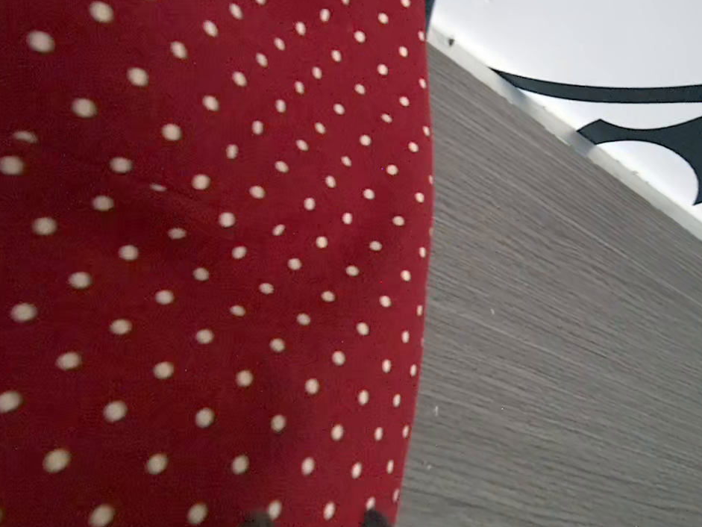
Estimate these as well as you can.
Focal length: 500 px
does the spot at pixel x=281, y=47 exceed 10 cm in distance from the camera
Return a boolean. True
